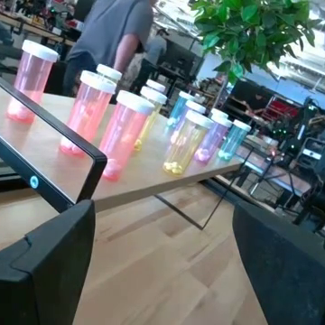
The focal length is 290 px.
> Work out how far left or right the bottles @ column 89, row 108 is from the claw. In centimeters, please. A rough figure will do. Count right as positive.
-5
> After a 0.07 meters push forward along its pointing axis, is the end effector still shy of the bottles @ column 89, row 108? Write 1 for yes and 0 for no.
1
